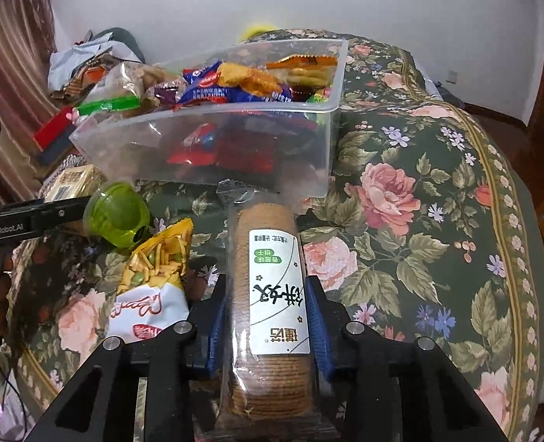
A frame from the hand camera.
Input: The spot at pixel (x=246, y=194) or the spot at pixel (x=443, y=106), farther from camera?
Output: the spot at pixel (x=443, y=106)
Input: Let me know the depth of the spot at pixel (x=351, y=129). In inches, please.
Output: 7.5 inches
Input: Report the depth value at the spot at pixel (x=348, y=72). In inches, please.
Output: 17.1 inches
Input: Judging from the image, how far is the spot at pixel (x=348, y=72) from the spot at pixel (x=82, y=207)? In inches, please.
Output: 20.9 inches
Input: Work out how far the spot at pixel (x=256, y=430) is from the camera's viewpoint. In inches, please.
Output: 2.5 inches
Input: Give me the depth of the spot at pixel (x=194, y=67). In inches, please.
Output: 9.5 inches
